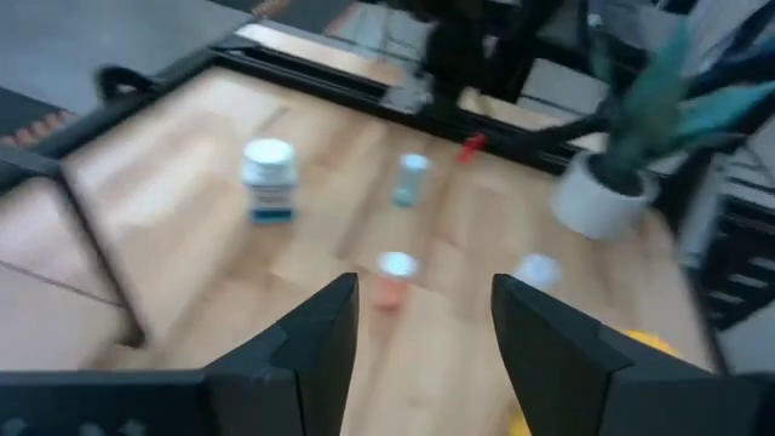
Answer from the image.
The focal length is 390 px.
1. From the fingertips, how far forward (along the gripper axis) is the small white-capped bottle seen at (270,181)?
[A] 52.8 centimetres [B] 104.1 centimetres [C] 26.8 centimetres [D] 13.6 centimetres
C
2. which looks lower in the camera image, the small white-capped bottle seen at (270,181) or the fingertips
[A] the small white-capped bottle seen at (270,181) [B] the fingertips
B
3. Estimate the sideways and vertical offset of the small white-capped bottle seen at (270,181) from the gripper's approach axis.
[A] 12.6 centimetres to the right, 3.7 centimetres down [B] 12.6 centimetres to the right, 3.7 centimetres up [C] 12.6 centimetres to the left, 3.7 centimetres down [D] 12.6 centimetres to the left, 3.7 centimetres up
C
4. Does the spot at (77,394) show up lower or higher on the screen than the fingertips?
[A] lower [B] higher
A
